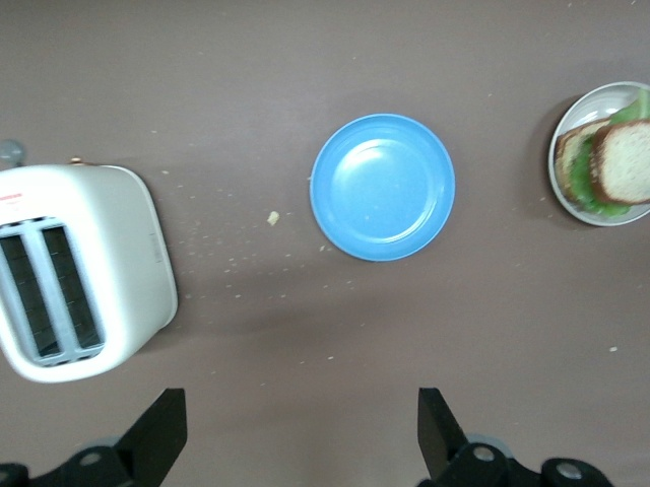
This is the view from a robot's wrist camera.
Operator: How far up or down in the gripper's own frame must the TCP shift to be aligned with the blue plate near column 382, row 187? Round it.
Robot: 11 cm up
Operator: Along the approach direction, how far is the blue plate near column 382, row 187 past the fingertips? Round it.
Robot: 40 cm
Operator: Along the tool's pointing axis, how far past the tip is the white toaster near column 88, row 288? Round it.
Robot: 23 cm
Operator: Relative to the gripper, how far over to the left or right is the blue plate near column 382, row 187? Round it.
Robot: 8 cm right
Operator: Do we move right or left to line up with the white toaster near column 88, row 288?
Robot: Left
